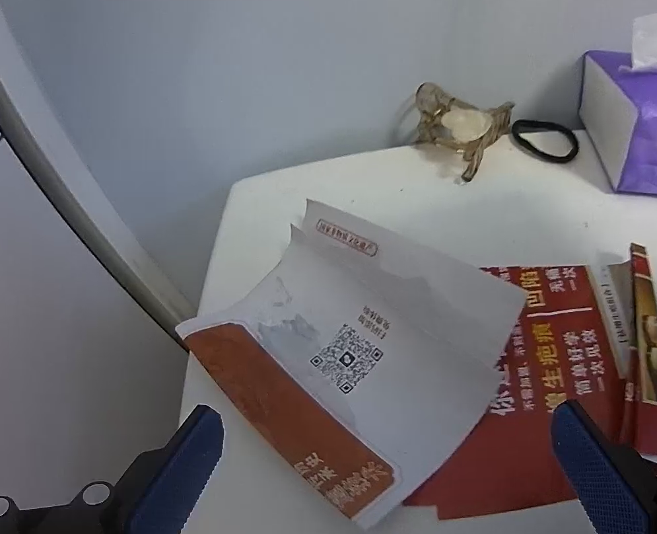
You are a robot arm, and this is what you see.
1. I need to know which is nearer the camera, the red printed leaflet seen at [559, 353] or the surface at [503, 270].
the red printed leaflet seen at [559, 353]
